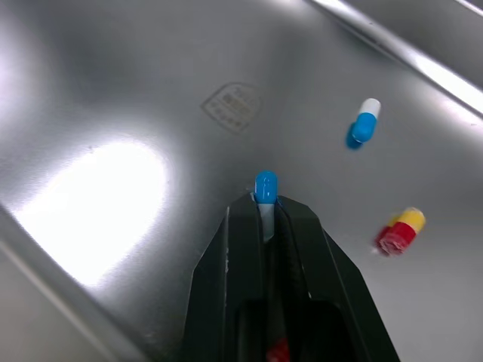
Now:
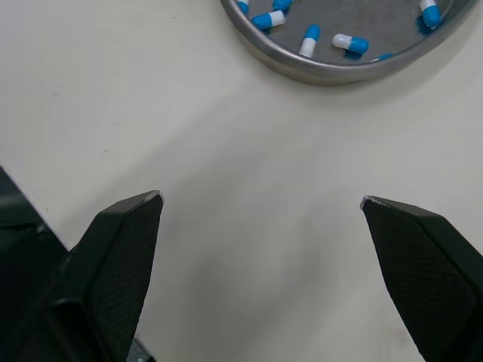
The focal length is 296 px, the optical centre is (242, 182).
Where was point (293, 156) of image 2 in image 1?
out of view
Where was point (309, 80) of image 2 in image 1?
out of view
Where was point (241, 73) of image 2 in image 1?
out of view
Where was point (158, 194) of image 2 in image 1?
on the gripper
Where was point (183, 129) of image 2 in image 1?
out of view
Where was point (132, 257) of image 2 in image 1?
on the gripper
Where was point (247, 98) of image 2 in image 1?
out of view
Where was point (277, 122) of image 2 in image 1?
out of view
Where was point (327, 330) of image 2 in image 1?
out of view
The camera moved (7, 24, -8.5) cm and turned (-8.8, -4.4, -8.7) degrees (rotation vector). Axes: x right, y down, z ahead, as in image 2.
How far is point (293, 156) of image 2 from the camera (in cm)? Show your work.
In image 1: out of view, so can't triangulate
Depth: about 15.7 cm
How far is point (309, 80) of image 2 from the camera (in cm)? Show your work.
In image 1: out of view, so can't triangulate
Depth: about 15.8 cm
